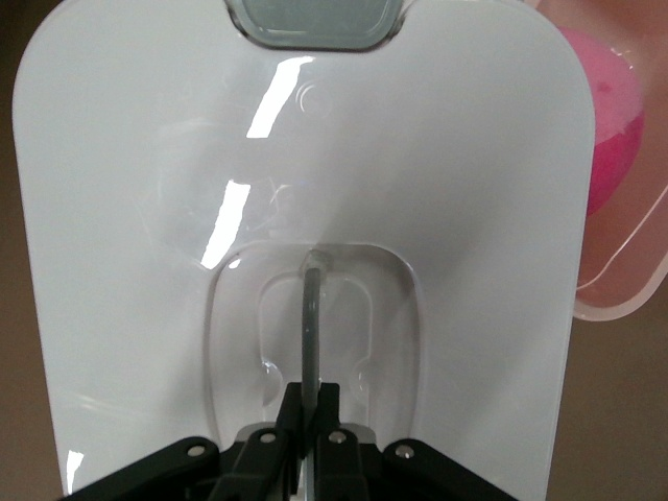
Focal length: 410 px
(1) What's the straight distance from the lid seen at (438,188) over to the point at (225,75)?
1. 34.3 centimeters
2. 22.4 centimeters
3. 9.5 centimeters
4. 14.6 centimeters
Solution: 3
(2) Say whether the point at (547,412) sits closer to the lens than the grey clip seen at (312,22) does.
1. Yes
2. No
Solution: 2
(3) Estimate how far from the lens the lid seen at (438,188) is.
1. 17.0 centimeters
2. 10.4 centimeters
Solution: 1
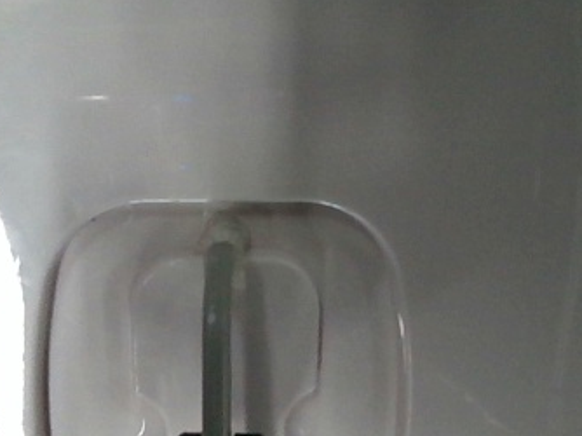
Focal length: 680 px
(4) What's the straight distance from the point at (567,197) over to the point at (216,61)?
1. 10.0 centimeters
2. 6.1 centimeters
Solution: 1
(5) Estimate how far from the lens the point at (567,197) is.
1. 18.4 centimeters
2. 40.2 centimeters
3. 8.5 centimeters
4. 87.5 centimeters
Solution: 1
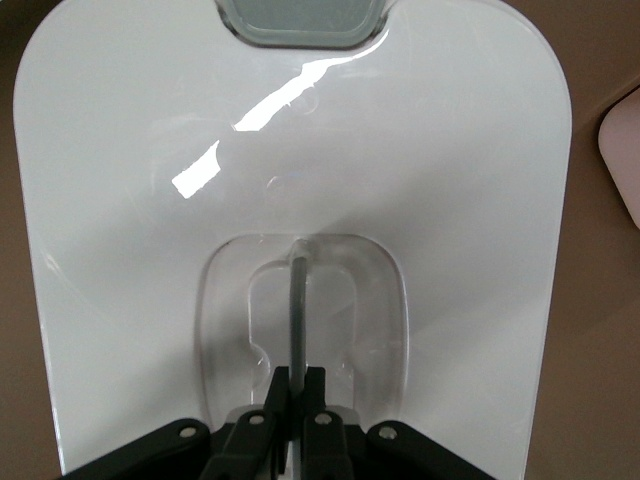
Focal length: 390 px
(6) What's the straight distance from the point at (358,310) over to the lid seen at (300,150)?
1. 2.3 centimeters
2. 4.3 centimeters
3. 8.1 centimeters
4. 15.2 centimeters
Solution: 3
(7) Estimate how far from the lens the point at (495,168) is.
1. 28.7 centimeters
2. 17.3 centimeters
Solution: 2
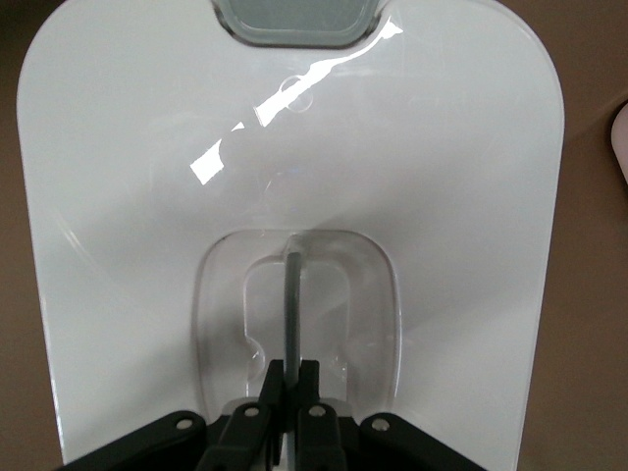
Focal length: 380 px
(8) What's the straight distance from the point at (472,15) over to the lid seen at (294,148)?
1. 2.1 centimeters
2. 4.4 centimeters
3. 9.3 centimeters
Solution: 3
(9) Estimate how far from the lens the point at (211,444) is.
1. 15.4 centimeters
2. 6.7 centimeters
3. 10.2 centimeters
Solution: 3
